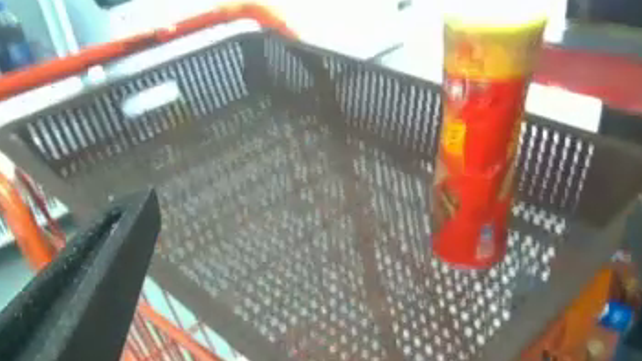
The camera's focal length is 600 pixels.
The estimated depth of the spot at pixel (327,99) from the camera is 0.68 metres.
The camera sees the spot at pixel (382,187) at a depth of 0.58 metres.
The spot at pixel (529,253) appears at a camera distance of 0.49 metres.
